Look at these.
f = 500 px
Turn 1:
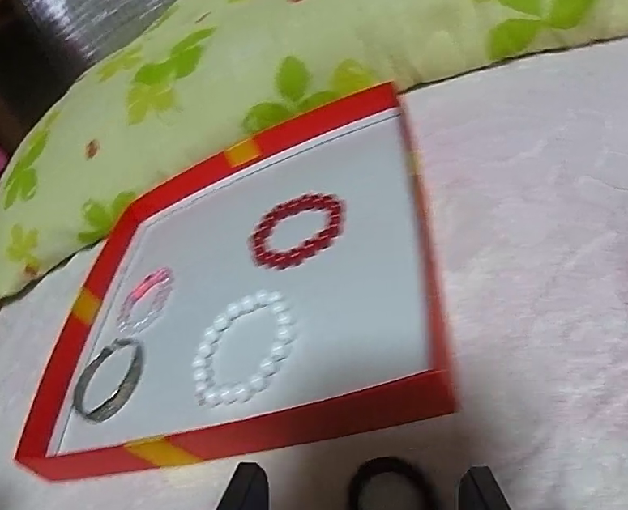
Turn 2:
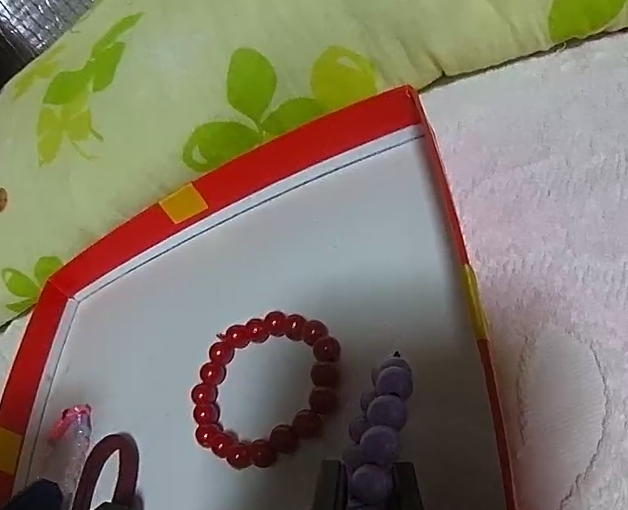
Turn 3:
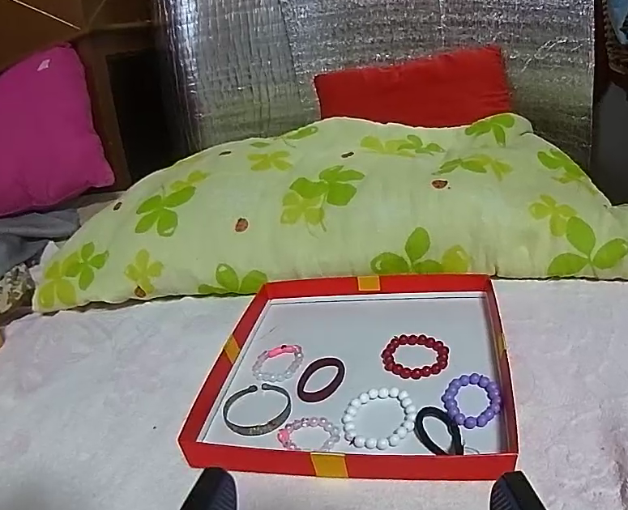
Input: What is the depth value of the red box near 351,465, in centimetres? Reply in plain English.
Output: Roughly 33.9 cm from the viewpoint.
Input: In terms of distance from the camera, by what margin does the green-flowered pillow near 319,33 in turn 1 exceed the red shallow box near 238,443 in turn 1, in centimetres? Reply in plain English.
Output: Around 19.3 cm deeper.
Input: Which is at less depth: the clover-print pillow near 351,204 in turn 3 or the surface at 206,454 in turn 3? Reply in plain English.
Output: That's the surface at 206,454 in turn 3.
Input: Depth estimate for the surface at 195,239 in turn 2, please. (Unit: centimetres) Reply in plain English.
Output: Roughly 27.2 cm from the viewpoint.
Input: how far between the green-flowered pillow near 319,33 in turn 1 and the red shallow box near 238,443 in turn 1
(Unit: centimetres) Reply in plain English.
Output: My estimate is 33.6 cm.
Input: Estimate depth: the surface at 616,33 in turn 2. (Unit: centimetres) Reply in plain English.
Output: 23.5 cm from the camera.
